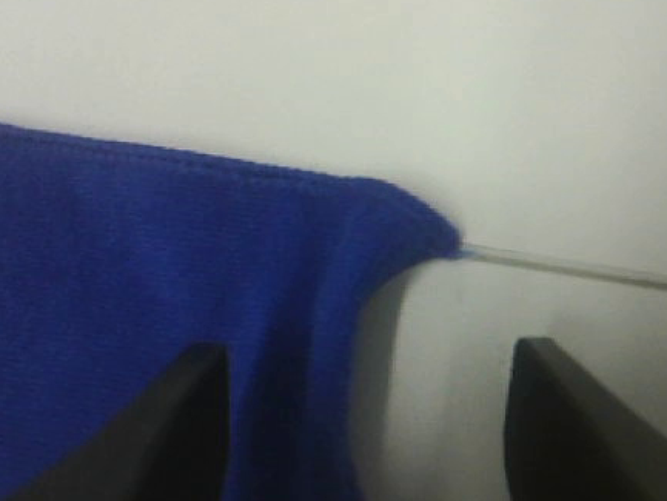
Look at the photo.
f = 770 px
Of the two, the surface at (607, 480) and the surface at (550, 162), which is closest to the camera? The surface at (607, 480)
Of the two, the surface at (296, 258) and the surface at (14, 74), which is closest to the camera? The surface at (296, 258)
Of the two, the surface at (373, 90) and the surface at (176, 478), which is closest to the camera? The surface at (176, 478)
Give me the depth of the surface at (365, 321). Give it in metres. 0.144 m
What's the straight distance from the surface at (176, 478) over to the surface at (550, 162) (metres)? 0.091 m
